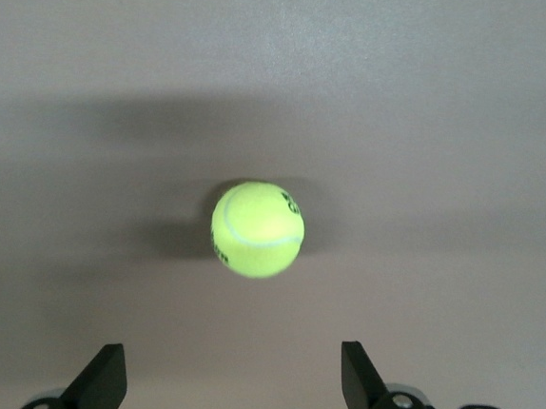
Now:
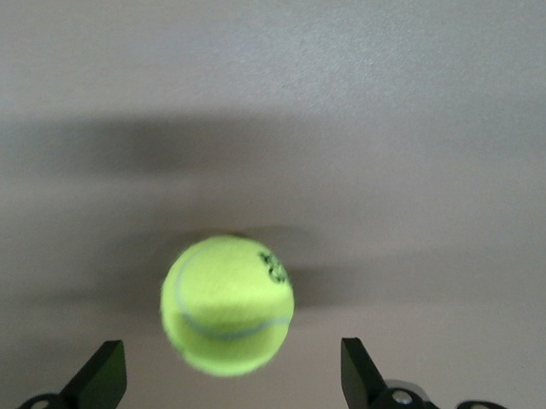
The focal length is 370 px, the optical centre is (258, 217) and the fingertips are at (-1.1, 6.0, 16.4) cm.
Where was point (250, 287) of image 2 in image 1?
[276, 214]
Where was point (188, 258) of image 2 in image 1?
[232, 194]
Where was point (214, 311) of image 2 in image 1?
[251, 229]
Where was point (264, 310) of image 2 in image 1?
[285, 230]
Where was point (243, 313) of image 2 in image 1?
[271, 231]
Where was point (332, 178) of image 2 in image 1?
[335, 143]
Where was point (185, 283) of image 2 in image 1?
[231, 210]
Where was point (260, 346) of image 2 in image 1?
[281, 255]
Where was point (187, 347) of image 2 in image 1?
[232, 254]
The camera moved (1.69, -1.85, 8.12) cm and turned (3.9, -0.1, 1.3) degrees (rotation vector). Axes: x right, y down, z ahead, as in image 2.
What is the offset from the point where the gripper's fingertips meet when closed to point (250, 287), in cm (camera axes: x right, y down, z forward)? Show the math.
Match in image 1: (276, 214)
Lens distortion: small
With the camera's turn undone = (276, 214) rotated by (-3.9, 0.1, -1.3) degrees = (277, 239)
Parallax in y = 239 - 287 = -48 px
Pixels from centre = 239 - 217 = 22 px
Depth = (focal length * move down - pixels from centre * move ahead) / parallax = (370 * (-1.85) - 22 * 8.12) / (-48) = (-684.5 - 178.64) / (-48) = -863.14 / (-48) = 18.0 cm
Right of the camera = (x - centre x) * depth / focal length = (250 - 258) * 18.0 / 370 = -0.4 cm
Down from the camera = (y - centre y) * depth / focal length = (287 - 217) * 18.0 / 370 = 3.4 cm
From the fingertips = (right, down, depth) - fingertips = (-0.4, 3.4, 18.0) - (-1.1, 6.0, 16.4) = (0.7, -2.6, 1.6) cm
Would closing now pinch that exact spot? no
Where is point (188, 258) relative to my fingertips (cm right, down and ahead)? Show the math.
Match in image 1: (232, 194)
Lens distortion: small
With the camera's turn undone = (232, 194) rotated by (-3.9, 0.1, -1.3) degrees = (232, 220)
Parallax in x = 232 - 188 = 44 px
Pixels from centre = 232 - 258 = -26 px
Depth = (focal length * move right - pixels from centre * move ahead) / parallax = (370 * 1.69 - (-26) * 8.12) / 44 = (625.3 - (-211.12)) / 44 = 836.42 / 44 = 19.0 cm
Right of the camera = (x - centre x) * depth / focal length = (188 - 258) * 19.0 / 370 = -3.6 cm
Down from the camera = (y - centre y) * depth / focal length = (258 - 217) * 19.0 / 370 = 2.1 cm
From the fingertips = (right, down, depth) - fingertips = (-3.6, 2.1, 19.0) - (-1.1, 6.0, 16.4) = (-2.5, -3.9, 2.6) cm
Would closing now pinch that exact spot? no
